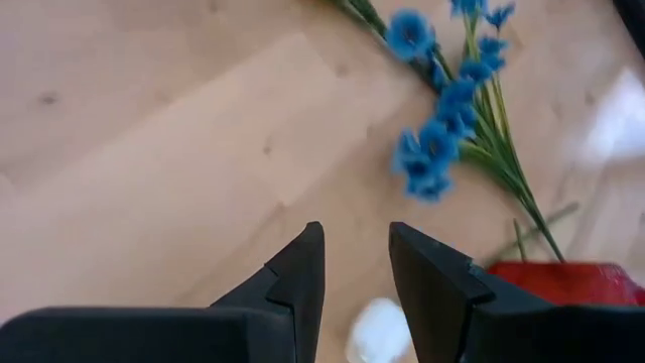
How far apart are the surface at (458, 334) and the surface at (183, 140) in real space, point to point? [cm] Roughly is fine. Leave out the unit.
19
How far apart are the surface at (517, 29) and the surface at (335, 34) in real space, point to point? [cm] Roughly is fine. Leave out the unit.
26
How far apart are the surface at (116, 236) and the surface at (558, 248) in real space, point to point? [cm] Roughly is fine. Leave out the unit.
40
